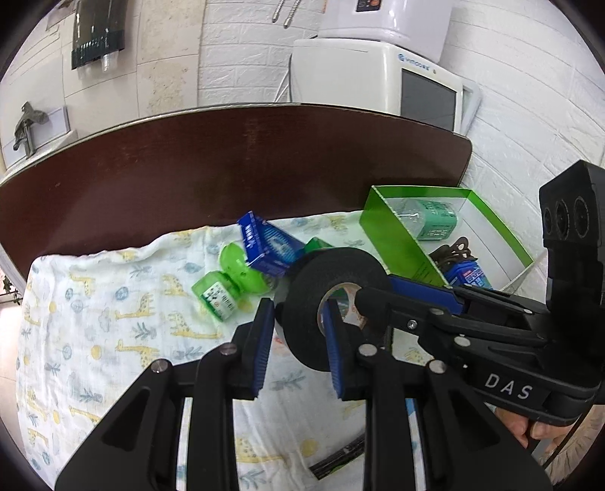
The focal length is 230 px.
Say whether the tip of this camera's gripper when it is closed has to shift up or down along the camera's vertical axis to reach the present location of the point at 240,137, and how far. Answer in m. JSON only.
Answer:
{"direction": "up", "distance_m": 0.143}

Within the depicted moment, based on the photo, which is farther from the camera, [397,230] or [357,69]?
[357,69]

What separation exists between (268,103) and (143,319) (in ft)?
0.838

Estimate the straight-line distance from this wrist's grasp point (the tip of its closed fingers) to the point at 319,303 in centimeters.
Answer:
1.7

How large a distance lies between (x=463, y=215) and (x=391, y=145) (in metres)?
0.275

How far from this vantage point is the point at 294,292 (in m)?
0.113

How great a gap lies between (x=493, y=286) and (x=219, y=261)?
420 millimetres

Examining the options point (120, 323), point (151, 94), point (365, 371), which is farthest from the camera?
point (151, 94)

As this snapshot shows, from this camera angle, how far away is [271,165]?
23.9 centimetres

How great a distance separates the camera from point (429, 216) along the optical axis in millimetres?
297

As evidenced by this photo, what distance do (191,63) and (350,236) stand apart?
0.650 meters

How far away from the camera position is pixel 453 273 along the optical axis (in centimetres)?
23.7

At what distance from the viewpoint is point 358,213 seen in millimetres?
336

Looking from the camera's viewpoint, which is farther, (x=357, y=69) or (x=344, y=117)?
(x=357, y=69)

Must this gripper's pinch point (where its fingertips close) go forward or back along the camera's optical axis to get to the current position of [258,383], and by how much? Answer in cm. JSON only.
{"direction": "back", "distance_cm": 6.1}

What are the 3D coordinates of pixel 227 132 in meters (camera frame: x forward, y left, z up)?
(0.195, 0.073, 0.111)

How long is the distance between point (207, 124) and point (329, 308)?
19.2 cm

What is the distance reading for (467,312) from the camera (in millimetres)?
114

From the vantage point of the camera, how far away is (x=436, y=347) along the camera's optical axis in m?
0.076

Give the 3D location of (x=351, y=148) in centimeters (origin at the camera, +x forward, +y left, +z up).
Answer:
(25.7, -5.9, 11.9)

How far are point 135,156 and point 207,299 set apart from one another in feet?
0.518

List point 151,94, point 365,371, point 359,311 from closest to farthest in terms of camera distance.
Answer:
point 365,371, point 359,311, point 151,94

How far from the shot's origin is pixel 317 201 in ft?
0.975

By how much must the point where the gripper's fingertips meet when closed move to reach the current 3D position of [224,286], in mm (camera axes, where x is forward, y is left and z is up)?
(63, 69, 0)

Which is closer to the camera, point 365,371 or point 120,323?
point 365,371

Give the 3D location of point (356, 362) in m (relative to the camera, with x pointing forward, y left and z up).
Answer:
(0.073, -0.019, -0.041)

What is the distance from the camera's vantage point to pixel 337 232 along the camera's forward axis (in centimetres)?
32.5
